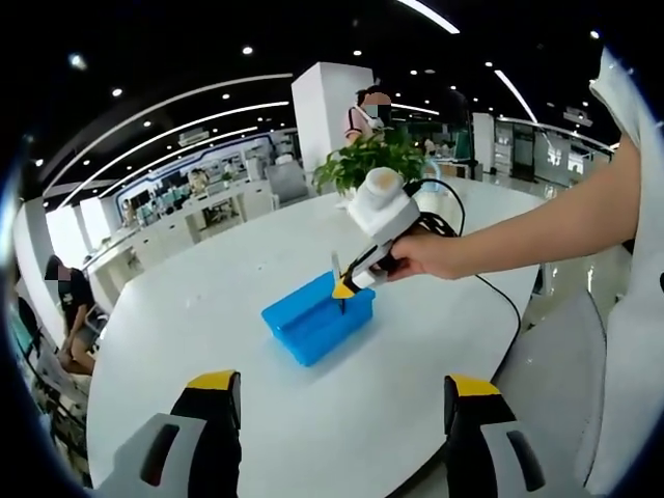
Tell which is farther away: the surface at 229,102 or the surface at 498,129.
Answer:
surface at 498,129
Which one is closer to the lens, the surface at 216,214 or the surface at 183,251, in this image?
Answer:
surface at 183,251
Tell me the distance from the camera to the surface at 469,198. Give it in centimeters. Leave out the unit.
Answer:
94.9
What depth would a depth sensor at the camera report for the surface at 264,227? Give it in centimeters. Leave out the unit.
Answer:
91.4
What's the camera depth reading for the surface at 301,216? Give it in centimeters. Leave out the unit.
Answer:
96.0
